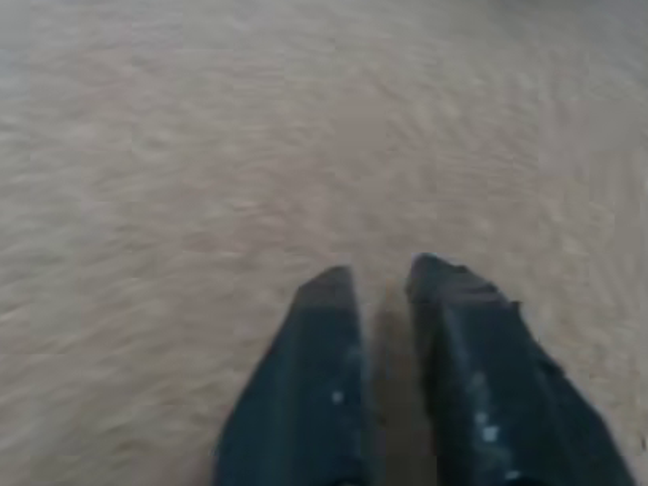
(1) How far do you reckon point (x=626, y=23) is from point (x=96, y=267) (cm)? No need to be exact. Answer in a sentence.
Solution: The real-world distance between point (x=626, y=23) and point (x=96, y=267) is approximately 18 centimeters.
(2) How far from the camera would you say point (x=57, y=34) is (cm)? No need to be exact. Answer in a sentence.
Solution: The distance between the lens and point (x=57, y=34) is 16 centimeters.
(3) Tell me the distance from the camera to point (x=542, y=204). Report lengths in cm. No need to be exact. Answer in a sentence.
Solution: As far as I can tell, point (x=542, y=204) is 14 centimeters from the camera.
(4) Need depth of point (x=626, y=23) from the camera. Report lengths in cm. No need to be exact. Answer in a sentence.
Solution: The depth of point (x=626, y=23) is 19 centimeters.
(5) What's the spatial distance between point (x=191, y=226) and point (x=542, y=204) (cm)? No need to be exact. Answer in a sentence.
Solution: The segment joining point (x=191, y=226) and point (x=542, y=204) has a length of 8 centimeters.
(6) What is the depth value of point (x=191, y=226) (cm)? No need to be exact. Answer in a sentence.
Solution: The photo places point (x=191, y=226) at a depth of 12 centimeters.
